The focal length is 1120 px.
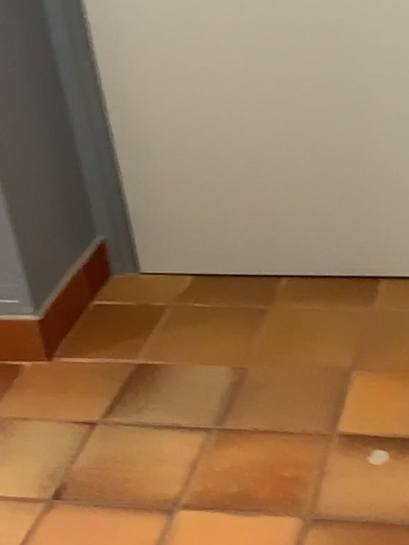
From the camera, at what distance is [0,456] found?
2.32 metres

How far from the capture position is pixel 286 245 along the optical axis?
2.76 meters

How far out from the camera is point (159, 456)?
2.25 meters

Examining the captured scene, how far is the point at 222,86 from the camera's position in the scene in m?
2.61

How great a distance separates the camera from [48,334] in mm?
2664

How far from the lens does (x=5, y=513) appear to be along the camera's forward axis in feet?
7.06

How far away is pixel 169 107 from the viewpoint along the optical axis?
2.68 m

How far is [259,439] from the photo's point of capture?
2.24 meters

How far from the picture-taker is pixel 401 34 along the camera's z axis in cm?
242

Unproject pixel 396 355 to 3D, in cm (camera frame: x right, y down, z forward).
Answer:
(42, 18, 242)
